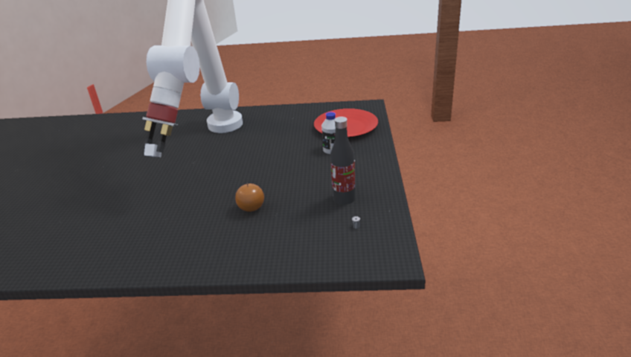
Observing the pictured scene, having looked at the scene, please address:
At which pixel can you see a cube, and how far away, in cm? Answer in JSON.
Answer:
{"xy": [152, 150], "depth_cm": 122.5}

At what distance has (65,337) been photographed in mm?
2043

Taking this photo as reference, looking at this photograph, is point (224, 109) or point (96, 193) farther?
point (224, 109)

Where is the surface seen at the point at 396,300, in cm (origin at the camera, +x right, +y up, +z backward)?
(35.8, -53.8, -209.0)

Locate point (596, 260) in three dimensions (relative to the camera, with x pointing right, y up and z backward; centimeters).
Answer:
(130.9, -38.3, -221.6)

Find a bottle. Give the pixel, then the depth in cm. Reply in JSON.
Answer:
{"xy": [342, 165], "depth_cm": 118.1}

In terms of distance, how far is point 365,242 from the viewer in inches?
43.68

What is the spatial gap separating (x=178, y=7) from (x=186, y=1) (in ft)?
0.117

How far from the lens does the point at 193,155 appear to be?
1.535 metres

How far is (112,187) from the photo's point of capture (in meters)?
1.400

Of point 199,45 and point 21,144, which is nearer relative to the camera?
point 199,45

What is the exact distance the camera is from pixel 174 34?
1239mm

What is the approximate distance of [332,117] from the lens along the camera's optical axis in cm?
143.1

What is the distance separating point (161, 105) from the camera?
1.217 m

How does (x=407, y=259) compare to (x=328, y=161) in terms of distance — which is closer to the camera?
(x=407, y=259)

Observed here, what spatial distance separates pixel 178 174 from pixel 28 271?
0.477 meters

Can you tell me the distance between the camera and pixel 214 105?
63.74 inches

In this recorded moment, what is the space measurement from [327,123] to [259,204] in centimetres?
36.4

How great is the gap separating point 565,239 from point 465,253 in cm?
50.8
